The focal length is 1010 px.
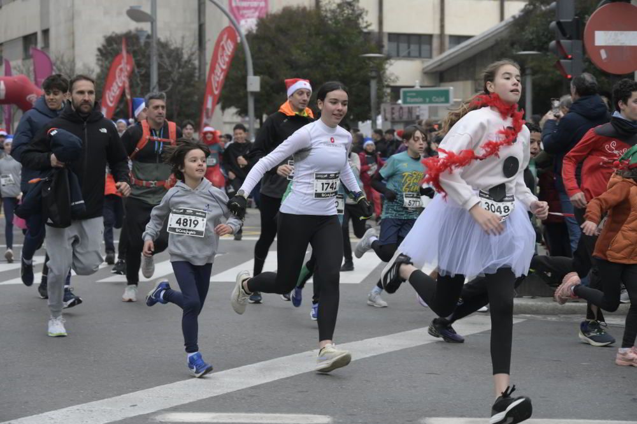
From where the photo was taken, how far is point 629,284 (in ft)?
22.1

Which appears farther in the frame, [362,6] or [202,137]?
[362,6]

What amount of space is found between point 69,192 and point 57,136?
1.59 feet

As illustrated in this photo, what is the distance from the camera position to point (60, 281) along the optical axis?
7777 millimetres

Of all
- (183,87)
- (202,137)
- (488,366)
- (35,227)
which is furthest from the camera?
(183,87)

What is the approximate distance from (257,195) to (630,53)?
955cm

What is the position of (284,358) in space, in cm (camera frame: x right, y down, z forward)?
(-24, 101, 697)

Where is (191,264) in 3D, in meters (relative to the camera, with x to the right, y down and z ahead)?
(-0.84, 0.35, 6.69)

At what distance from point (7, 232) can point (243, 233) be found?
4665 mm

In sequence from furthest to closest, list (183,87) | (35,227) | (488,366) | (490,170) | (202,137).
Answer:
(183,87)
(202,137)
(35,227)
(488,366)
(490,170)

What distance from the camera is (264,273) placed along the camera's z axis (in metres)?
7.30

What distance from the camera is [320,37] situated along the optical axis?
47344 millimetres

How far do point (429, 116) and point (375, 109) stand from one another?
13.8 feet

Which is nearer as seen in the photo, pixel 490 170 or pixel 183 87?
pixel 490 170

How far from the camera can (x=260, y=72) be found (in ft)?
157

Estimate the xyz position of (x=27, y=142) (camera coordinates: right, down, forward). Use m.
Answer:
(-2.44, -0.58, 8.46)

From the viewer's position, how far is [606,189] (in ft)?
24.7

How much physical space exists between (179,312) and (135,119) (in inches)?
225

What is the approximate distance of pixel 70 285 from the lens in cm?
1035

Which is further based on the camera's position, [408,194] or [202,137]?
[202,137]

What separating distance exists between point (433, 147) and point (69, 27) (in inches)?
2335

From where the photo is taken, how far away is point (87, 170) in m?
8.08

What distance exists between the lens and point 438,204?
580 centimetres
